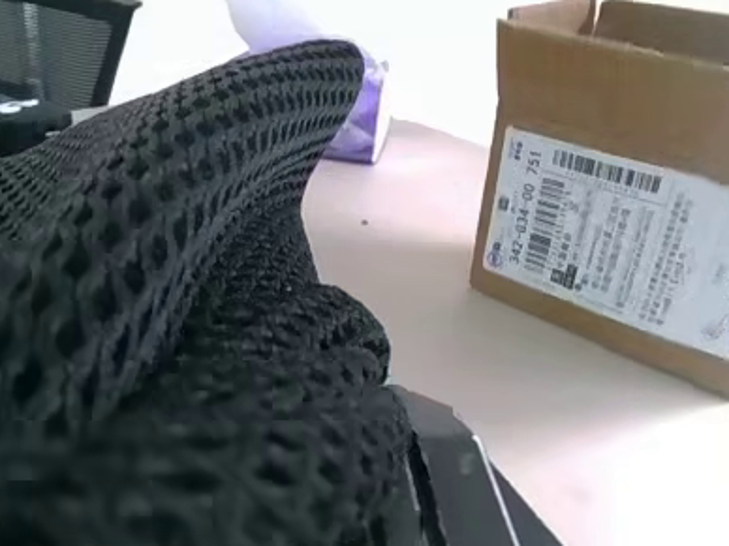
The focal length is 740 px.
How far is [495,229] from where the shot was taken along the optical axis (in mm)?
339

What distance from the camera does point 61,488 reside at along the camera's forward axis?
2.17 inches

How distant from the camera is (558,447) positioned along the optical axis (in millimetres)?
279

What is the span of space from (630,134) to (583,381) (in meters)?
0.101

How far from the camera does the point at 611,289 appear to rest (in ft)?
1.016

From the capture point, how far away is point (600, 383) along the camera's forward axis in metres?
0.319

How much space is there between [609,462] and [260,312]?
9.15 inches

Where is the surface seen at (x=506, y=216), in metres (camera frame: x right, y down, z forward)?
(0.060, -0.024, 0.332)

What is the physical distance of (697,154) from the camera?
281mm

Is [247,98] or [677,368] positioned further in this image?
[677,368]

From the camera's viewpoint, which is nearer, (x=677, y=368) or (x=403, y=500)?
(x=403, y=500)

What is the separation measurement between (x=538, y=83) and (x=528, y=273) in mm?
78

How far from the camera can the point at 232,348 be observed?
0.069m

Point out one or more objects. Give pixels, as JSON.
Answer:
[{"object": "black drawstring pouch", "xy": [104, 423]}]

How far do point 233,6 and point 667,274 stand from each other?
352 mm

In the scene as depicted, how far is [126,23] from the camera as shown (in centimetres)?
86.5

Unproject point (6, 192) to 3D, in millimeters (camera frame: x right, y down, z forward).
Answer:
(-37, -9, 74)
